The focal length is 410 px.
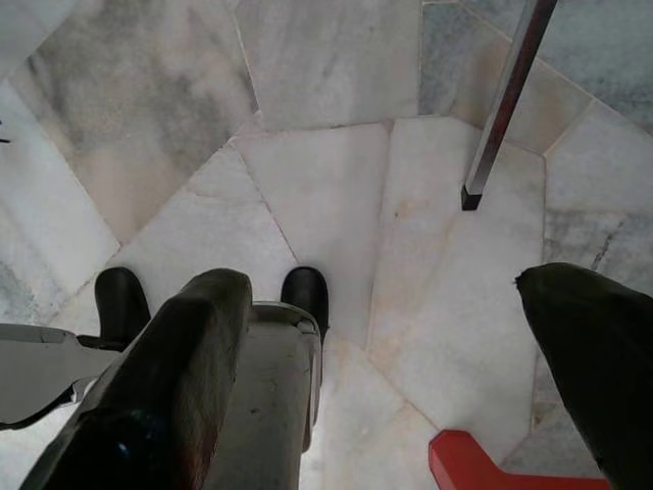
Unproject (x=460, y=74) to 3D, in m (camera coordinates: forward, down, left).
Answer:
(0.625, -0.257, -0.203)

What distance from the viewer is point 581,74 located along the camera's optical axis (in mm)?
625

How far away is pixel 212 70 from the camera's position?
0.634m

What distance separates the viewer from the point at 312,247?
634 millimetres

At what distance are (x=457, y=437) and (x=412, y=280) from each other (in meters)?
0.242

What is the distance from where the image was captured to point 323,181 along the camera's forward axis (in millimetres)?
632

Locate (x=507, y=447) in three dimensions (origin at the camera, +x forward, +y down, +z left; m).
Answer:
(0.632, 0.317, -0.277)

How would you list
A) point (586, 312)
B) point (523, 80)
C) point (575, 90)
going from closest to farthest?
point (586, 312), point (523, 80), point (575, 90)

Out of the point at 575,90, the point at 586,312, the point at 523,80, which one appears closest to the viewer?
the point at 586,312

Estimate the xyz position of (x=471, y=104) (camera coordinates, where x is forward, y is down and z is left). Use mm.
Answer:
(626, -210, -220)

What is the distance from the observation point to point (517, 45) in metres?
0.410

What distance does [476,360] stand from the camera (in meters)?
0.631

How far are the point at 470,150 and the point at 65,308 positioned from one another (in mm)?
679

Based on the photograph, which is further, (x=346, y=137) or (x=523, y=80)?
(x=346, y=137)

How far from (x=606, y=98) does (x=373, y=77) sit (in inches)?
14.08

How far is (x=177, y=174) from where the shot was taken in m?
0.637

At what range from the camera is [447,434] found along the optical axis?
62.2 centimetres

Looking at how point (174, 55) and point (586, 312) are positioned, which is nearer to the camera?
point (586, 312)

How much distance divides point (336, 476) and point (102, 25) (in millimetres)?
795

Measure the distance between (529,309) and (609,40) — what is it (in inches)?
28.63

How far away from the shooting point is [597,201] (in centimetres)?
62.7

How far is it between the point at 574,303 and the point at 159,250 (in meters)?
0.640
